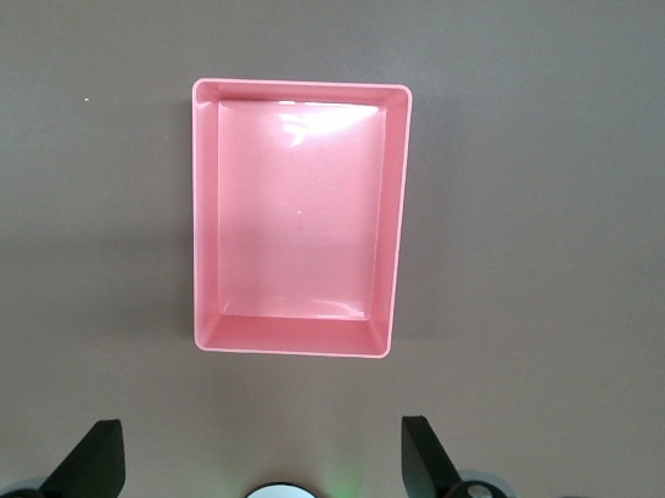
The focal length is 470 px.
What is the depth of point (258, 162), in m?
0.625
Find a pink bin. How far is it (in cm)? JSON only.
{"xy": [300, 161], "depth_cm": 62.2}
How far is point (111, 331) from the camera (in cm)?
68.4
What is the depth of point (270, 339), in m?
0.607
